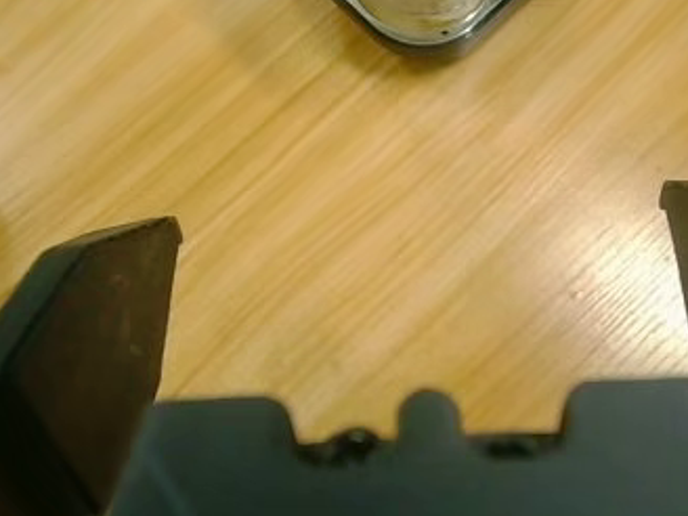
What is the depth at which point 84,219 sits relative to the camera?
0.28m

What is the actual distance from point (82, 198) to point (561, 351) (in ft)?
0.70

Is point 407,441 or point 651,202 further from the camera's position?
point 651,202

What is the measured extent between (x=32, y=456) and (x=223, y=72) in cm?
23.2

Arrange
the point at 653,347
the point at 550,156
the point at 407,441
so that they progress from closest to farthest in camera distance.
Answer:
the point at 407,441 < the point at 653,347 < the point at 550,156

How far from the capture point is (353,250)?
0.27 meters

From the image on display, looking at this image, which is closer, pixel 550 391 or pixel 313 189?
pixel 550 391

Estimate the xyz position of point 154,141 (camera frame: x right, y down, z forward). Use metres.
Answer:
(-0.082, -0.051, 0.284)

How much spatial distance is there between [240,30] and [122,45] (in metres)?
0.05

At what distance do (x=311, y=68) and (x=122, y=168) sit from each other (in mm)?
94

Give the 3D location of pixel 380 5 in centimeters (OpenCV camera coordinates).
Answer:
(1.5, -9.9, 24.5)

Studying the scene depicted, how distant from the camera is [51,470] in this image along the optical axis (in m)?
0.09

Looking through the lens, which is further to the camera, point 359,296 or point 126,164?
point 126,164

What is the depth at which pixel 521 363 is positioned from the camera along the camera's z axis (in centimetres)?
25.0

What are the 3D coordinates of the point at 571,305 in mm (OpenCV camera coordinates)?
(95, 20, 252)

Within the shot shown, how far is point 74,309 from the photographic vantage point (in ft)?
0.30

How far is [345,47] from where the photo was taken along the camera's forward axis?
0.28 metres

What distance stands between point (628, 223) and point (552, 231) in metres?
0.03

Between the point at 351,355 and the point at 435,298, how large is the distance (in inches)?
1.66

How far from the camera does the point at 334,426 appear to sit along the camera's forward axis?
9.95 inches

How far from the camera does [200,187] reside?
0.28 m

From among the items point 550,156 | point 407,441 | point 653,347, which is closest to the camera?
point 407,441

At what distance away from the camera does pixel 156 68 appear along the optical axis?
0.29 m
